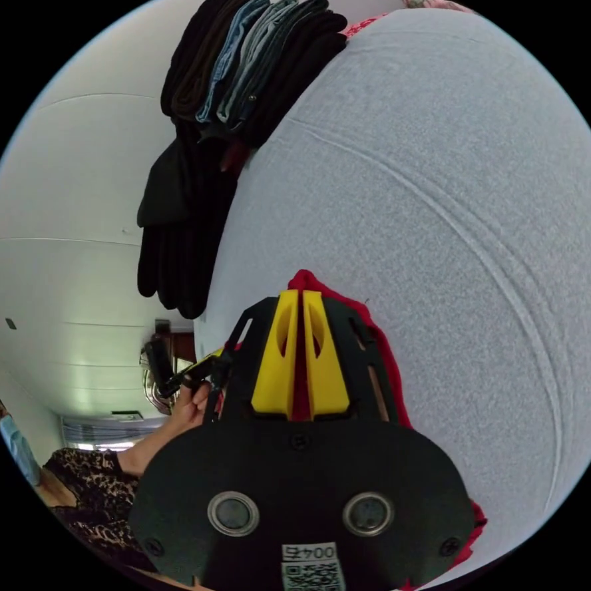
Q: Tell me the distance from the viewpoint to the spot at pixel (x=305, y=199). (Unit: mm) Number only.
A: 177
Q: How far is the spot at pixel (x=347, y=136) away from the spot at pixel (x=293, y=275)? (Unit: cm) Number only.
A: 15.0
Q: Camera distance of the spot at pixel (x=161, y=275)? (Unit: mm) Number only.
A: 350
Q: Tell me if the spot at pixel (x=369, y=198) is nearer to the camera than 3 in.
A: no
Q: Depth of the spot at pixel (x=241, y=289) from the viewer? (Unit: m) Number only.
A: 0.276
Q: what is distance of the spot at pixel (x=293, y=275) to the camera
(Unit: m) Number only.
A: 0.182
